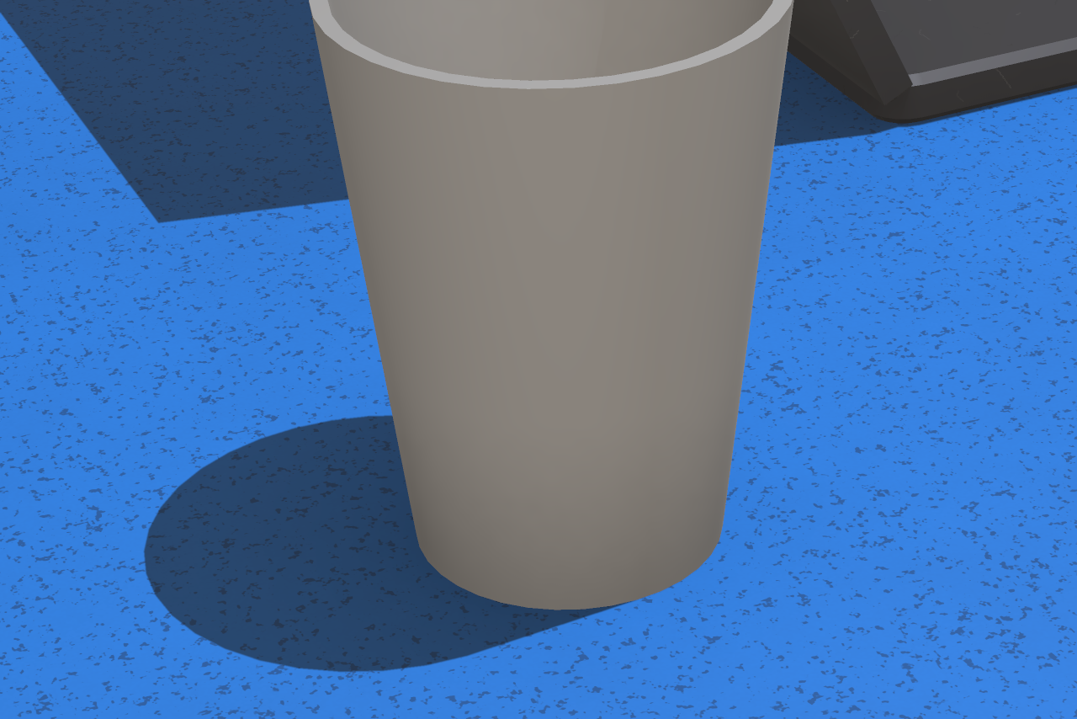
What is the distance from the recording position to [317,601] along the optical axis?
510 mm

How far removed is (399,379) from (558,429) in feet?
0.101

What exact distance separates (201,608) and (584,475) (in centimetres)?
7.3

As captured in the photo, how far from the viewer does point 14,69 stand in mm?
707

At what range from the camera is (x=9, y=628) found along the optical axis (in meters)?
0.506

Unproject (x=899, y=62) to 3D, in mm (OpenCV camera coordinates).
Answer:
(80, -65, 654)

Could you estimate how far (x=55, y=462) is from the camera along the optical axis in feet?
1.813

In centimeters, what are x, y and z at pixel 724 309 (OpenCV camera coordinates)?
(3.0, -0.8, 48.4)

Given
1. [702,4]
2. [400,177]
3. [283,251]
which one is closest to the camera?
[400,177]

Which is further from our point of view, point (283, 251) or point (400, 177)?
point (283, 251)

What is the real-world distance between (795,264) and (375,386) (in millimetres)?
95

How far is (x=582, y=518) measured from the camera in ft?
1.620

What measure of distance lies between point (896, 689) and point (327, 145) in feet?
0.768

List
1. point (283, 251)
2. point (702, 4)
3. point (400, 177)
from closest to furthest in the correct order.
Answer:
point (400, 177), point (702, 4), point (283, 251)

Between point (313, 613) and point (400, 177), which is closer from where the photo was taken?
point (400, 177)

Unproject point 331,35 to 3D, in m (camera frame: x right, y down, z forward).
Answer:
(-0.032, -0.051, 0.463)

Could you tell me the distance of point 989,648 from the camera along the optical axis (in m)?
0.492

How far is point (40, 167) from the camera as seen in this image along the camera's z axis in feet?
2.167

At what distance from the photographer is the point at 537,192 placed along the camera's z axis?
0.455 meters

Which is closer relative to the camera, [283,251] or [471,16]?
[471,16]

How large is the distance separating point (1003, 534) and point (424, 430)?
0.106 meters

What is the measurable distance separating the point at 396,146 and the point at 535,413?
0.168 feet

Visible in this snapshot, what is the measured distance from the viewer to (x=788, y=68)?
69.3 cm
